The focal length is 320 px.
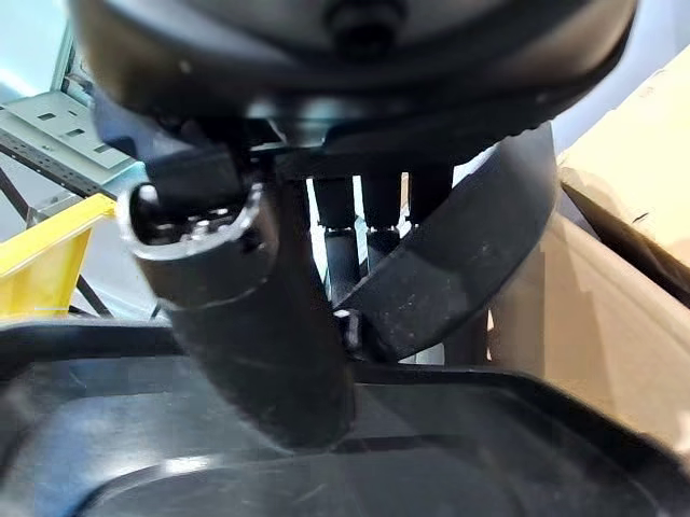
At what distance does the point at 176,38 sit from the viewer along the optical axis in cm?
4.3

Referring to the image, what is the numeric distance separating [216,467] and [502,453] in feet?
0.335

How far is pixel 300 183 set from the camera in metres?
0.091

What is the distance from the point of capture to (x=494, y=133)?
0.201 ft

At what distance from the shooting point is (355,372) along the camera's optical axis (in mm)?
106

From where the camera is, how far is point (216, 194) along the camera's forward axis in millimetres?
59

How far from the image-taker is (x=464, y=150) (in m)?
0.069

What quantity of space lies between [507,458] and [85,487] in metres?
0.144

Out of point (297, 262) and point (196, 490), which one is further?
point (196, 490)

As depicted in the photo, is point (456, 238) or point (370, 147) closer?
point (370, 147)

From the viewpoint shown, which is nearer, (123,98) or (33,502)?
(123,98)

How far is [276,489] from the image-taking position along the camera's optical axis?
96 millimetres

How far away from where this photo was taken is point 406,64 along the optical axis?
0.047 meters

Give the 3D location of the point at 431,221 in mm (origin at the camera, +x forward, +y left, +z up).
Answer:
(102, -27, 15)

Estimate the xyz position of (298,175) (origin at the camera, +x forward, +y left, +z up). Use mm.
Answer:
(75, 11, 22)

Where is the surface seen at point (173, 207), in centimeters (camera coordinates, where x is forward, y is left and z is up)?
(6.0, 3.2, 1.1)

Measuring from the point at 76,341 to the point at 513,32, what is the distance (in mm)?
128

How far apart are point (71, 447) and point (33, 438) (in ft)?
0.038

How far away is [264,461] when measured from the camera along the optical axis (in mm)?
100

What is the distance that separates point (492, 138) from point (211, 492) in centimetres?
12.0

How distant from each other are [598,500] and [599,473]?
0.010m
